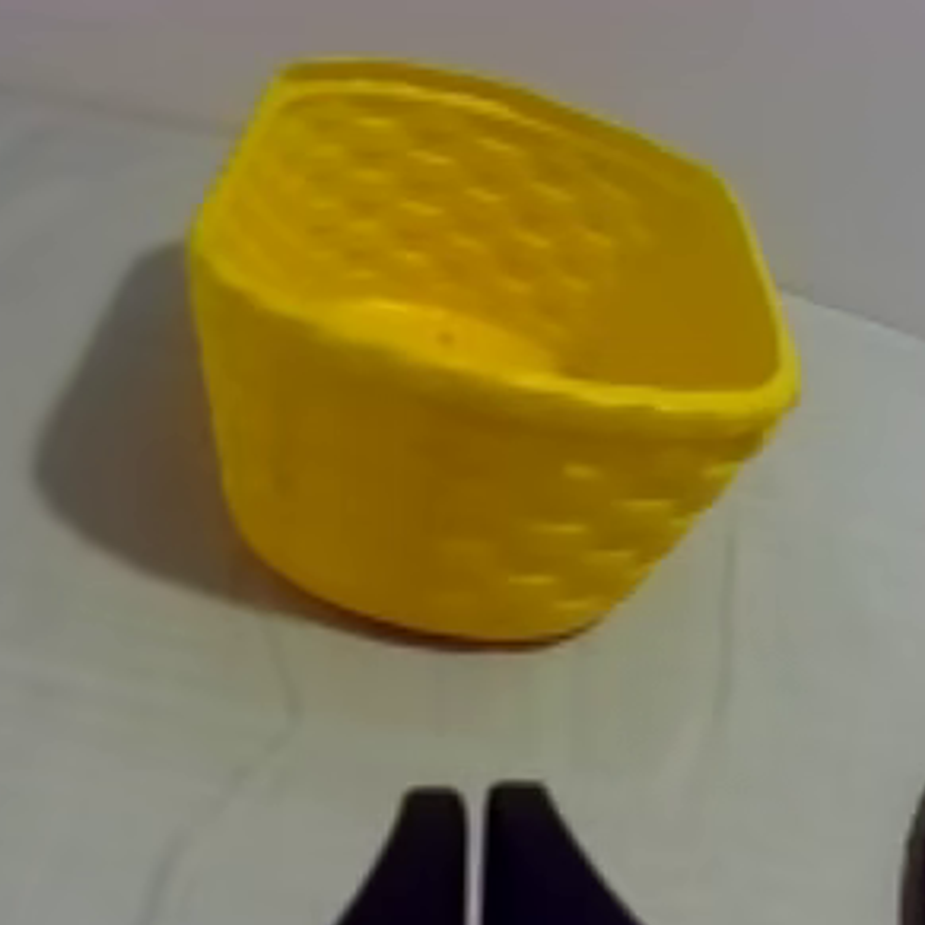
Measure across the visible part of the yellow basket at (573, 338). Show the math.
Physical size ≈ 17.2 cm
Edge pixels: (191, 254), (736, 466)
Apparent size = √((736 − 191)² + (466 − 254)²) = 585 px
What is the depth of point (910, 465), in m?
0.60
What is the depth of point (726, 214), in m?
0.46
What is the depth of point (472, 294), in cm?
54.3
